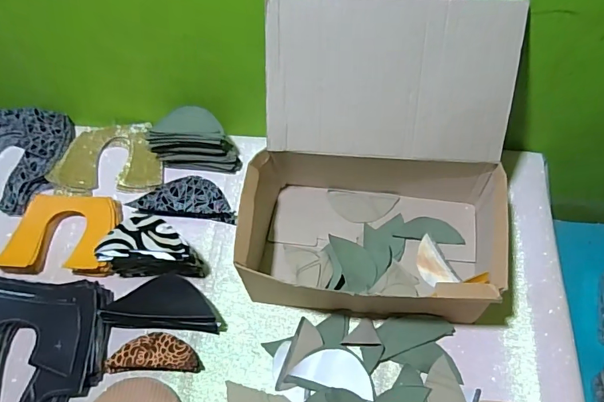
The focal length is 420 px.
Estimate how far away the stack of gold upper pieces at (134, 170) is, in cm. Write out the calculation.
Opposite edges: (48, 175), (163, 167)
Actual span ~ 19.0 cm
Span in pixels = sqrt((163 - 48)**2 + (175 - 167)**2) = 115 px
Distance = focal length * actual span / span in pixels = 420 * 19.0 / 115 = 69.4 cm
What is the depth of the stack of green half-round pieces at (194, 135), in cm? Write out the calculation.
Opposite edges: (146, 139), (237, 148)
Actual span ~ 14.5 cm
Span in pixels = sqrt((237 - 146)**2 + (148 - 139)**2) = 91 px
Distance = focal length * actual span / span in pixels = 420 * 14.5 / 91 = 66.9 cm
